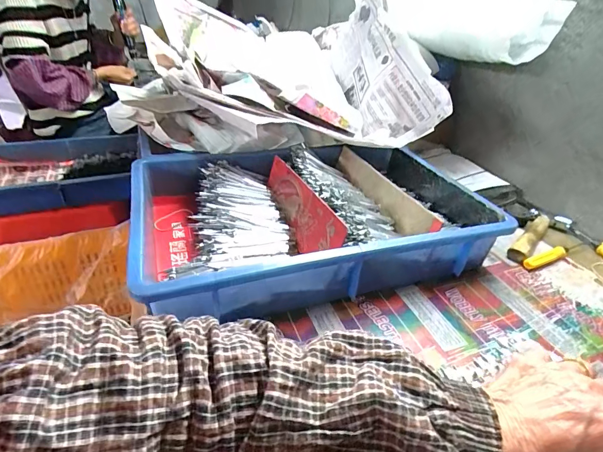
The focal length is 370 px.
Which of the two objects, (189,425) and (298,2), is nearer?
(189,425)

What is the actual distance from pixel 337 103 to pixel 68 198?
668mm

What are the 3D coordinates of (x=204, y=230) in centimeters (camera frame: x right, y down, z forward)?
(-12.3, 0.6, 46.3)

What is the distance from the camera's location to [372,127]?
58.6 centimetres

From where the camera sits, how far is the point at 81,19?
128.6 cm

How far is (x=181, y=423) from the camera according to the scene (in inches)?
7.55

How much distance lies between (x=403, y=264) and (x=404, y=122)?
253 millimetres

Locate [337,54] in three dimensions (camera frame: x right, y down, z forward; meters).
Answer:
(0.079, -0.373, 0.800)

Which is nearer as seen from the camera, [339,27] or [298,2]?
[339,27]

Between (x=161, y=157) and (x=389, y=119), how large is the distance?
0.355 meters

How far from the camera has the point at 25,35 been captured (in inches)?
40.46

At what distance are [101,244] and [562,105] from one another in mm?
832

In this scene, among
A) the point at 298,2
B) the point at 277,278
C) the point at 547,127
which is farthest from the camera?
the point at 298,2

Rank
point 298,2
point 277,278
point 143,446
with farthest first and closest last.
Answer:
point 298,2, point 277,278, point 143,446

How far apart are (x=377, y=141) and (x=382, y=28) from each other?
0.197 m

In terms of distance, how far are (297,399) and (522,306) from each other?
34.5 cm

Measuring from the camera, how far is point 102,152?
1081 millimetres

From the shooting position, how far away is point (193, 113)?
0.576m

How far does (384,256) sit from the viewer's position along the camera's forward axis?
0.393 metres

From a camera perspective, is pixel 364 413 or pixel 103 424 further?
pixel 364 413

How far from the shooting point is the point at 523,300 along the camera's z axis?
1.438 ft

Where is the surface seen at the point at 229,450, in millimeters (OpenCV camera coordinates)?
(-39, 120, 195)

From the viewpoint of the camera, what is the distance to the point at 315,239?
0.448 meters
